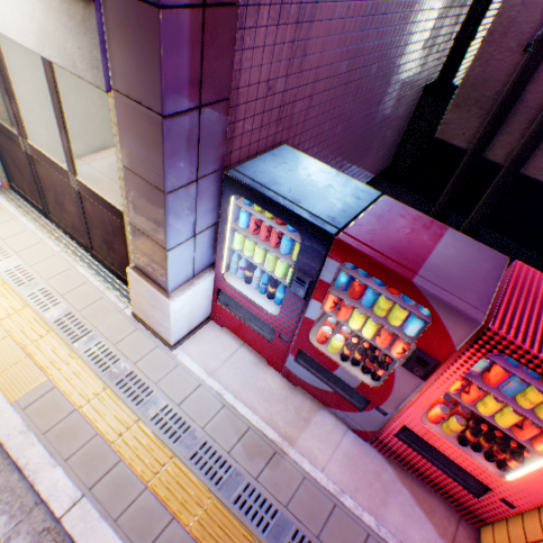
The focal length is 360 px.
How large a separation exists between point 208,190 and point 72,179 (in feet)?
6.44

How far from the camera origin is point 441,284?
2510 millimetres

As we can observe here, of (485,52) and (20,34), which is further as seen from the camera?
(485,52)

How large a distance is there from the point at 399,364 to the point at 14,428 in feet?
11.4

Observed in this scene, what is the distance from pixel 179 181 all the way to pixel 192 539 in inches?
114

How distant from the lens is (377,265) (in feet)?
8.48

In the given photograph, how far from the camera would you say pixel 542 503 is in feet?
9.21

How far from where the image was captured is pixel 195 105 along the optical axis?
2.49 meters

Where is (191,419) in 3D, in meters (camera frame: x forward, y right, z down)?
(3.59, -0.81, 1.50)

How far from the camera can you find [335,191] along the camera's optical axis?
3.15 m

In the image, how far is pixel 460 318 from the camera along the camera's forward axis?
240cm

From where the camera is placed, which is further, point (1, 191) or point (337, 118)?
point (1, 191)

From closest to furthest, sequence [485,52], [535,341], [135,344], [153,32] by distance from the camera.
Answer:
[153,32] < [535,341] < [135,344] < [485,52]

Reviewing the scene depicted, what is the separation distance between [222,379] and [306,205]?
2.18 m

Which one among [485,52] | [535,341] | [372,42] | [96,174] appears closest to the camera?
[535,341]

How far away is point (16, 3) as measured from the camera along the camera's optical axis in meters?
2.63

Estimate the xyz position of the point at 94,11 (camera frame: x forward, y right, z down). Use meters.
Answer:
(2.18, -1.09, -1.59)

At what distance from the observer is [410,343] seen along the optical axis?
2989mm

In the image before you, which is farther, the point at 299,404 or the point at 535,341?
the point at 299,404

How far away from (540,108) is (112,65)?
5.51 metres

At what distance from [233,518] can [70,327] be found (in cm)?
266

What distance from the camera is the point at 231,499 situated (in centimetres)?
317

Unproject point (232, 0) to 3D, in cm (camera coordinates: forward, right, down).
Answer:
(227, -25, -171)
